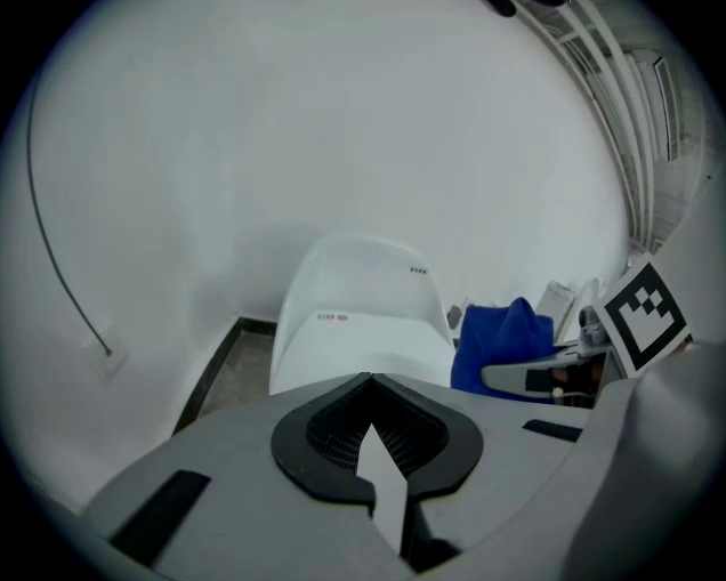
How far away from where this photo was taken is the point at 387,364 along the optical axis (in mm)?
314

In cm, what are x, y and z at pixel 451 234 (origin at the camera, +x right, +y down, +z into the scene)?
(42.2, -26.8, 74.8)

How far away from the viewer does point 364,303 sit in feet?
1.477

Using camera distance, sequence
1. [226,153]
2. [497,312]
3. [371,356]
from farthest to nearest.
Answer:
1. [226,153]
2. [371,356]
3. [497,312]

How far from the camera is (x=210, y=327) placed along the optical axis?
58.4cm

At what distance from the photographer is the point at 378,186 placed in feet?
2.042

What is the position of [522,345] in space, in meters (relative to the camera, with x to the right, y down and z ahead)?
(0.150, 0.052, 0.124)

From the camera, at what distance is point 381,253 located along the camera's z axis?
43.7 centimetres

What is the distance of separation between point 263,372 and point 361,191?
884 mm

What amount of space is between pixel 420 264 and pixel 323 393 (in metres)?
0.444

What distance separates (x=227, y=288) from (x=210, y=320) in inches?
7.18

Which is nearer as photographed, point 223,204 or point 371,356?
point 371,356

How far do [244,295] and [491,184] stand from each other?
132.8 centimetres

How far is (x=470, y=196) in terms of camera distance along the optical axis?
2.214 feet

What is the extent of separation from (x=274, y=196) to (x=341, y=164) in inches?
11.45

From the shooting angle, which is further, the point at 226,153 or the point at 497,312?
the point at 226,153

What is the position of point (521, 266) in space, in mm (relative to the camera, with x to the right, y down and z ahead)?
(1038, -158, 889)

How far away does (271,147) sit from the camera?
1.646ft

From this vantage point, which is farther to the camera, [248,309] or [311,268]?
[248,309]

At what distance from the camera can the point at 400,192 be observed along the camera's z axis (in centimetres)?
64.1

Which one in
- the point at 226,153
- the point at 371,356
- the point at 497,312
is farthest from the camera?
the point at 226,153

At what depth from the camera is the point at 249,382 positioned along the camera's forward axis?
1.998ft

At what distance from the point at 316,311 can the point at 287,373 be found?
16.1 cm
